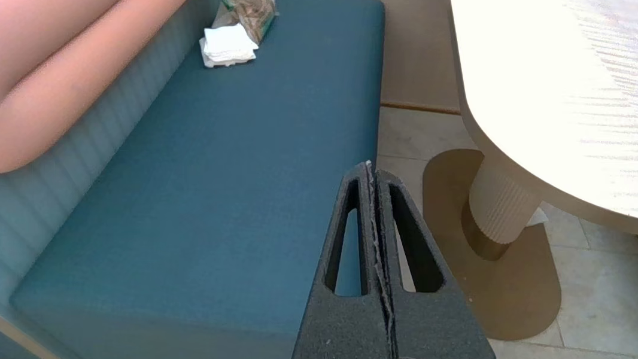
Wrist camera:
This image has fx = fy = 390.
If you measured from the camera, would point column 222, row 27 or point column 495, row 73 be closer? Use a full sentence. Answer: Of point column 222, row 27 and point column 495, row 73, the one in front from the camera's view is point column 495, row 73.
Tell me the distance between the camera and point column 609, row 133. In m, please. Use a full sentence. Answer: In this image, the depth of point column 609, row 133 is roughly 0.391 meters.
Seen from the camera, which is farther off, point column 342, row 55 or point column 212, row 339? Use a full sentence. Answer: Comparing how far point column 342, row 55 and point column 212, row 339 are from the camera, the farther is point column 342, row 55.
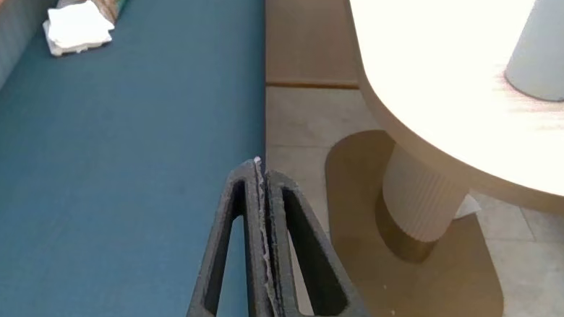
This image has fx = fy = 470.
If you measured from the camera, would point column 204, row 112 or point column 48, row 234 be closer? Use a full sentence. Answer: Of point column 204, row 112 and point column 48, row 234, the one in front from the camera's view is point column 48, row 234.
Tell me the distance between the camera and point column 285, row 6. In m, please. Use a full sentence. Answer: In this image, the depth of point column 285, row 6 is roughly 1.559 meters.
Seen from the camera, which is farther off, point column 56, row 40 or point column 553, row 13? Use a full sentence. Answer: Comparing how far point column 56, row 40 and point column 553, row 13 are from the camera, the farther is point column 56, row 40.
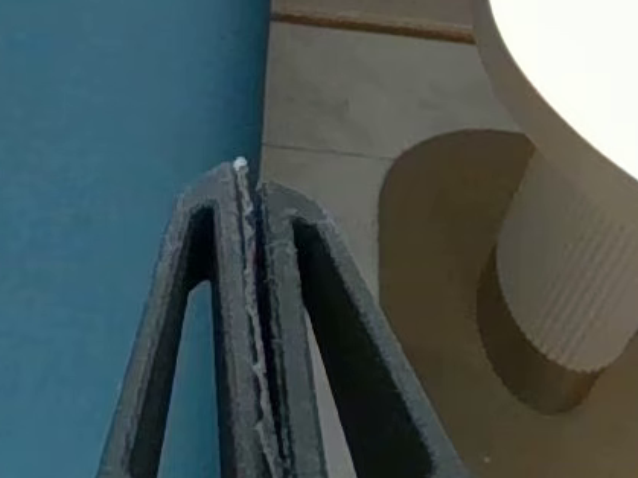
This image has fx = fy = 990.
If you measured from the camera, would point column 72, row 31 or point column 526, row 95 be closer? Use a full sentence. Answer: Of point column 72, row 31 and point column 526, row 95, the one in front from the camera's view is point column 526, row 95.
Tell me the distance between the camera and point column 591, row 414. In m, please. Use a full sentence. Answer: In this image, the depth of point column 591, row 414 is roughly 1.189 meters.
Seen from the camera, which is farther off, point column 43, row 101 or point column 497, row 140? Use a full sentence. Answer: Comparing how far point column 43, row 101 and point column 497, row 140 are from the camera, the farther is point column 497, row 140.
